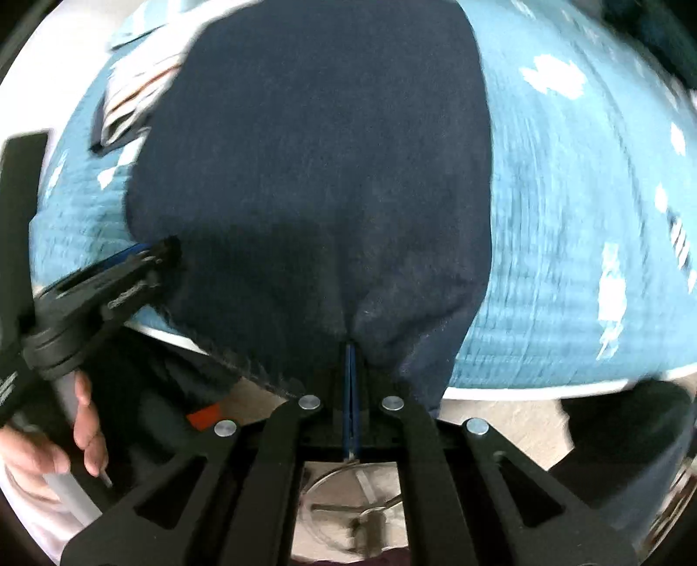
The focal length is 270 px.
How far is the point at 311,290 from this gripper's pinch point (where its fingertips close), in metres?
0.046

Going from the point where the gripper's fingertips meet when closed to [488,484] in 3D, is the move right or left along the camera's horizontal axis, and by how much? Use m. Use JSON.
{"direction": "right", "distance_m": 0.032}

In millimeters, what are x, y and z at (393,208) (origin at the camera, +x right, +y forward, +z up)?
(26, 147, 43)

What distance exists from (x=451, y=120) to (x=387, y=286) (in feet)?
0.388

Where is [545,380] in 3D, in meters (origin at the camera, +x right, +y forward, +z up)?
(0.137, 0.142, -0.067)

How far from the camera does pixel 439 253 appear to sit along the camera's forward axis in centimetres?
14.3

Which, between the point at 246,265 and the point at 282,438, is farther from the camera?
the point at 246,265

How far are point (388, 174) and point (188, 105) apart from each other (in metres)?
0.203

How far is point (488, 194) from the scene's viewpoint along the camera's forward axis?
14.6 cm

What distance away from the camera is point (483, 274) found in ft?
0.462

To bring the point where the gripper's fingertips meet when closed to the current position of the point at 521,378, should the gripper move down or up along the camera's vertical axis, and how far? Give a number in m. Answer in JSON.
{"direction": "down", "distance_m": 0.026}

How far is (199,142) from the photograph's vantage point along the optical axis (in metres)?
0.172

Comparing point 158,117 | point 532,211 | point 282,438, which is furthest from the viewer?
point 158,117

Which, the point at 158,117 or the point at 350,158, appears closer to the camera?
the point at 350,158

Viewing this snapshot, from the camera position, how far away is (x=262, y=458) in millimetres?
55

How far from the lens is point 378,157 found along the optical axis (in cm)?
15.0

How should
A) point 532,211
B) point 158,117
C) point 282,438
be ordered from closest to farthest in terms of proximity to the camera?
1. point 282,438
2. point 532,211
3. point 158,117

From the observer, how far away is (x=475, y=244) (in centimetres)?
14.3

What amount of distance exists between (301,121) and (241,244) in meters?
0.093

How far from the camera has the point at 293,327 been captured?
15.3 cm

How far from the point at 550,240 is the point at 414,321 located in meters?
0.113

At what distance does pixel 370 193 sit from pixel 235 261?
93 millimetres

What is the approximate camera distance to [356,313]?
0.475 feet

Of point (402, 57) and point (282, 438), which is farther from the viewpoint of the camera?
point (402, 57)

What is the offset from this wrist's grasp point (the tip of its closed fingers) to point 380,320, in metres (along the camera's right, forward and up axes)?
(0.016, 0.012, 0.017)

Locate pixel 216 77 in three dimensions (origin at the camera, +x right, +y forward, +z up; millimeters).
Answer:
(-121, 170, 191)

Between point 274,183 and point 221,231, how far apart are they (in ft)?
0.156
